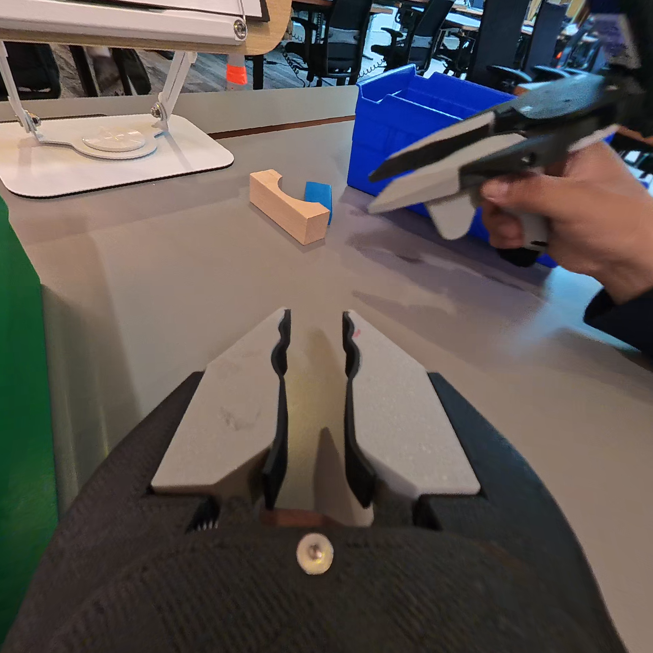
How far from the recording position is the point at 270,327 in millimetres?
116

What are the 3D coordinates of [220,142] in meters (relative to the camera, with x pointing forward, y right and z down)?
(0.419, -0.143, -0.245)

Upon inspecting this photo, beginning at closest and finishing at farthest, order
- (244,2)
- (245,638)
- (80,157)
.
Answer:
(245,638) < (244,2) < (80,157)

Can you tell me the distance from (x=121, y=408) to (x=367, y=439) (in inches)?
6.24

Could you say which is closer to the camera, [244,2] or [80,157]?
[244,2]

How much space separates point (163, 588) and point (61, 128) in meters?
0.50

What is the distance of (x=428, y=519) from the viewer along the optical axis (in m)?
0.06

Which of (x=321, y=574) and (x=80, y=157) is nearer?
(x=321, y=574)

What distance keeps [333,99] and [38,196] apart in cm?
57.8

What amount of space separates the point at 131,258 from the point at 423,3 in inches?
182.63

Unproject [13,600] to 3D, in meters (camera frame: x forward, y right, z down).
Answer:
(0.090, -0.099, 0.087)

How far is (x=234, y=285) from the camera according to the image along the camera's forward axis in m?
0.25

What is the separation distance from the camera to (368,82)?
0.34 meters

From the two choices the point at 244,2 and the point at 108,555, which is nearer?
the point at 108,555

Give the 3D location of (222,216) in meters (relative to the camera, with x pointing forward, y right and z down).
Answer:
(0.308, -0.103, -0.109)

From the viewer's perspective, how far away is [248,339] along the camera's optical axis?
108mm

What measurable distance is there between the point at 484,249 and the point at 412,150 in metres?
0.16

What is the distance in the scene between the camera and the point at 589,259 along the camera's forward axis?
0.24 meters

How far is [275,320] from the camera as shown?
4.72 inches

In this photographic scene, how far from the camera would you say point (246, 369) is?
94 millimetres

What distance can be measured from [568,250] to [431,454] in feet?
0.82

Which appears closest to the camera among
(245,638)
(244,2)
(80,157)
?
(245,638)

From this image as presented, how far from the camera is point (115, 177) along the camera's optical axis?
31.1 cm
